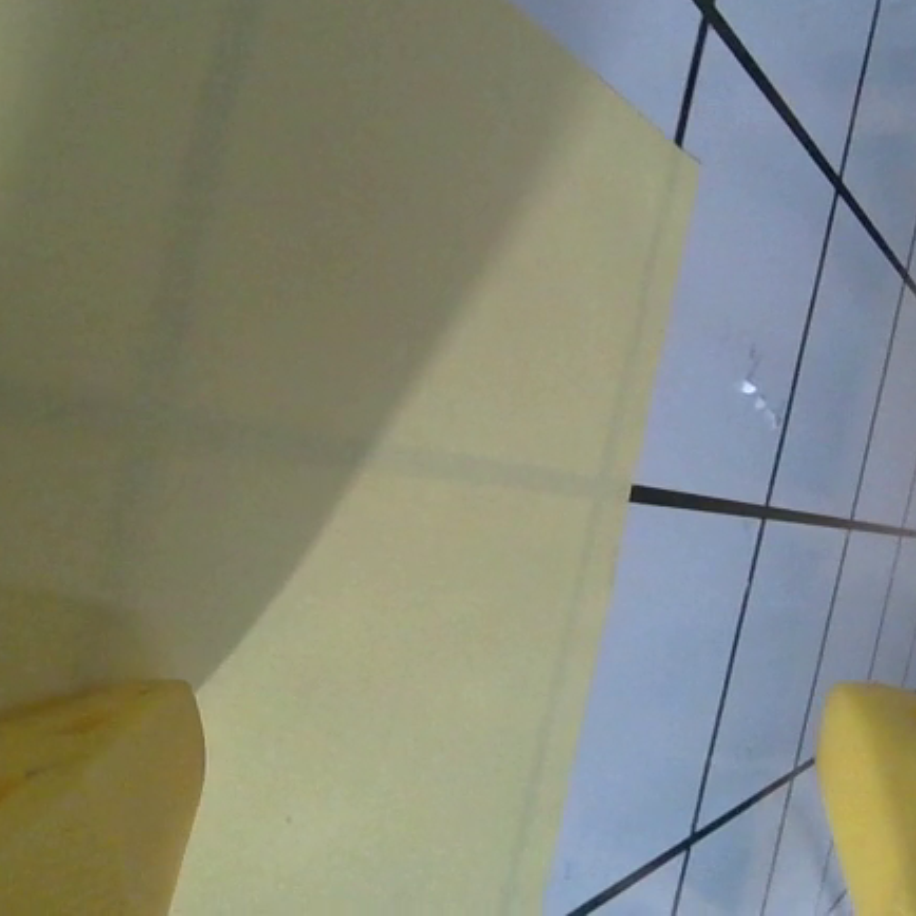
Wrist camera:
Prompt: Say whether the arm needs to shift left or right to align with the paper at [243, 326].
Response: left

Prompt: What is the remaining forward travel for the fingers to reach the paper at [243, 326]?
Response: 2 centimetres

